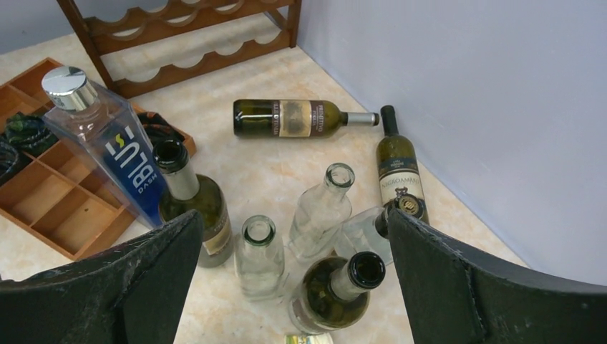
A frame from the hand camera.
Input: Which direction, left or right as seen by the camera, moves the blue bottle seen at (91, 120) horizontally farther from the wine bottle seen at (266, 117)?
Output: left
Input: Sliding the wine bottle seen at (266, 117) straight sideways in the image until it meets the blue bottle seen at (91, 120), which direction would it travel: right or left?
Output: left
